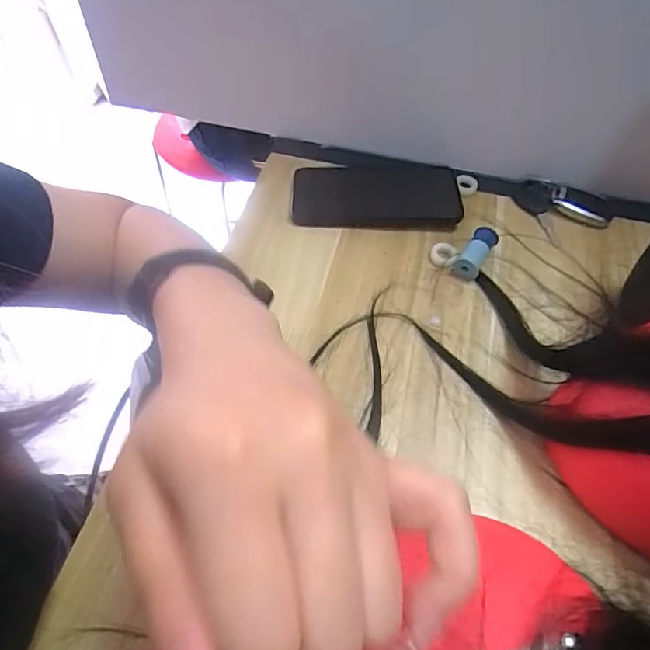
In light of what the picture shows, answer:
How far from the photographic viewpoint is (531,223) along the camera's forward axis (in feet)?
1.555

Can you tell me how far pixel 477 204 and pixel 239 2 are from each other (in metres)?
0.284

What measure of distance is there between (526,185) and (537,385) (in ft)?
0.750

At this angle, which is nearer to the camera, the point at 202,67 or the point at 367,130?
the point at 202,67

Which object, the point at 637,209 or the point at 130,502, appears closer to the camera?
the point at 130,502

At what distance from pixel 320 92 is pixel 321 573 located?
425 mm

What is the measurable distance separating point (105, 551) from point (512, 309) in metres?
0.345

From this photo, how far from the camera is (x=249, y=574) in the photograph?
112mm

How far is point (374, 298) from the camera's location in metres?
0.418

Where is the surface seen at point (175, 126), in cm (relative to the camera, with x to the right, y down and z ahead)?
(-31.1, -41.4, 99.7)

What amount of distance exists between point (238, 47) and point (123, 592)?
40.1 centimetres

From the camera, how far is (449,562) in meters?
0.136

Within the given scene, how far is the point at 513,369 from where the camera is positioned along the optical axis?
38.2cm

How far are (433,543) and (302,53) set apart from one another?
37.0 cm

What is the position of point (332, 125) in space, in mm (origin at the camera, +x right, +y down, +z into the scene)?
(8, -207, 502)

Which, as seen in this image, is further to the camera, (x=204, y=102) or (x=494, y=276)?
(x=204, y=102)

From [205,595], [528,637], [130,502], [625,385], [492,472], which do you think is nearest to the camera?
[205,595]

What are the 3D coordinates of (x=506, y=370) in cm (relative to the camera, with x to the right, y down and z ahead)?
(13.9, 3.4, 38.3)

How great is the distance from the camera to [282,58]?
1.283ft

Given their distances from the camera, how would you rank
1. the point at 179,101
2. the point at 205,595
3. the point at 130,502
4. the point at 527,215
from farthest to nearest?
the point at 179,101 > the point at 527,215 > the point at 130,502 > the point at 205,595

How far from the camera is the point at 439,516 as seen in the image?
0.140m

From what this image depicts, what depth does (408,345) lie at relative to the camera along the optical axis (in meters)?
0.391

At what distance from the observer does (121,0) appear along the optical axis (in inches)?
16.72
